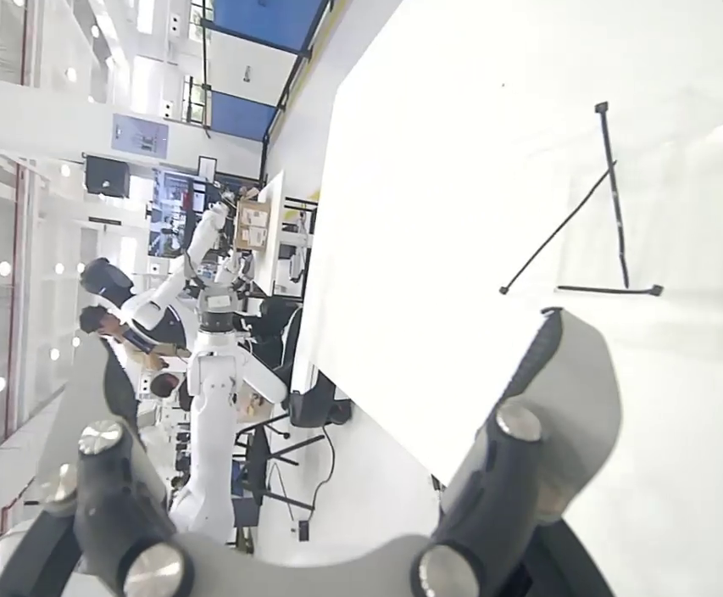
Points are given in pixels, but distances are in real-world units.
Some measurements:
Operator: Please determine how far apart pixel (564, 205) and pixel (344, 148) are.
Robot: around 52.6 centimetres
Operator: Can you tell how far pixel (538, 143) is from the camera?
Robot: around 31.6 centimetres
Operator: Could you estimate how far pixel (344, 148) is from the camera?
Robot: around 73.5 centimetres
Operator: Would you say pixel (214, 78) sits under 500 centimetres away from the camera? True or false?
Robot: true
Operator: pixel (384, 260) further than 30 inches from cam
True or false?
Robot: false
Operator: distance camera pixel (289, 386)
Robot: around 215.6 centimetres
